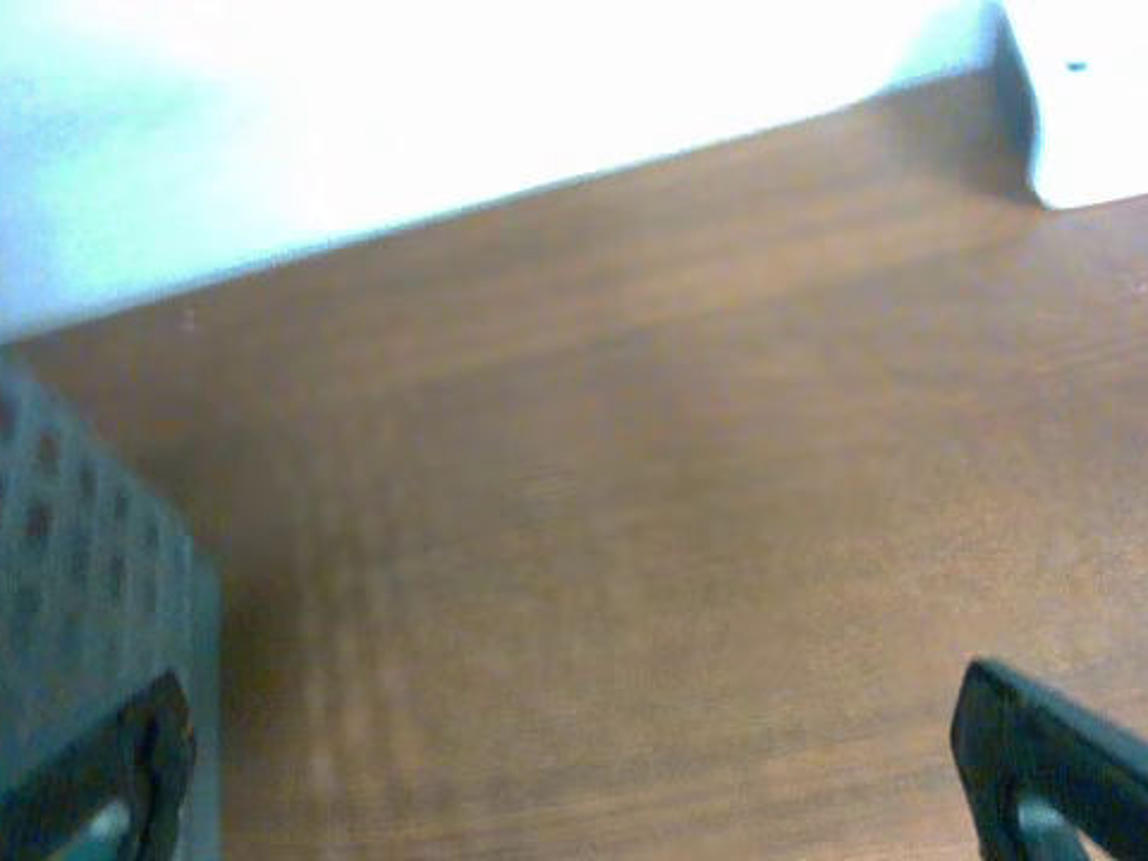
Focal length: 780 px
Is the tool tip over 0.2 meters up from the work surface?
Yep
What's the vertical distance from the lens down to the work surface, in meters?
It's 0.346 meters up.
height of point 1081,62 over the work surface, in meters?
It's 0.068 meters up.
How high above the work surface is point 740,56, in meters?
It's 0.051 meters up.
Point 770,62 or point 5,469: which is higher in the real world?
Point 5,469 is higher.
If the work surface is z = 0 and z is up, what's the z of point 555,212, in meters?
It's 0.000 meters up.
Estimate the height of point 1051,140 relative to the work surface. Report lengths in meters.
It's 0.045 meters up.
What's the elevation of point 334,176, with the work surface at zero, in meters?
It's 0.045 meters up.
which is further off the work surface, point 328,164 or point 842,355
It's point 328,164.
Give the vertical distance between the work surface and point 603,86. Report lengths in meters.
Its height is 0.056 meters.
